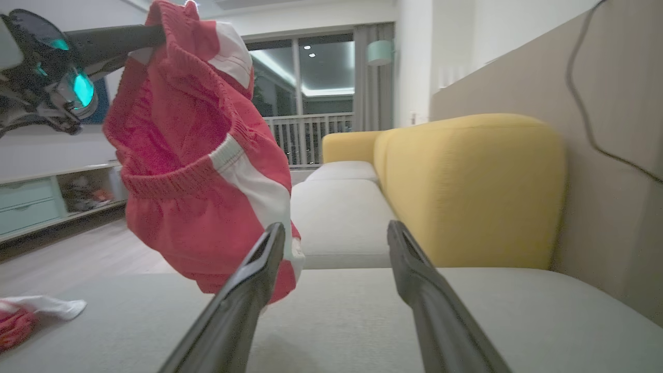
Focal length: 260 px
the spot at (513, 16) camera depth - 121.8 cm.
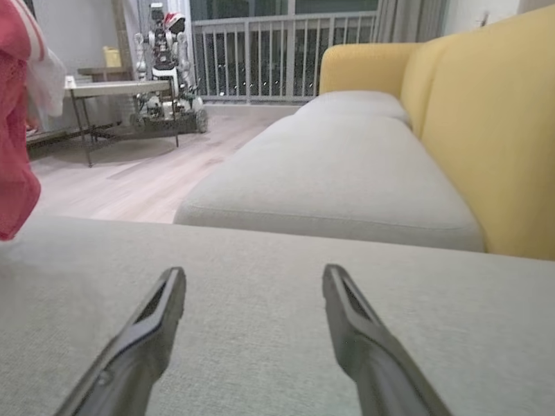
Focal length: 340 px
the spot at (71, 147) camera depth - 261.9 cm.
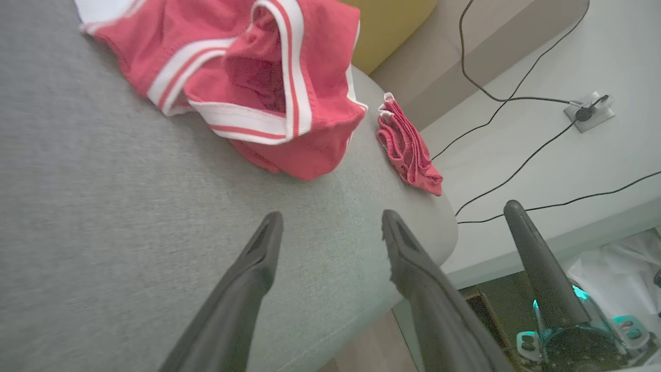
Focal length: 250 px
the spot at (93, 313) camera depth - 11.3 cm.
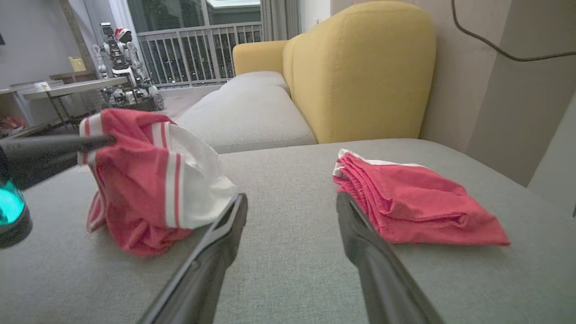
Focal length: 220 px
the spot at (134, 100) camera depth - 265.8 cm.
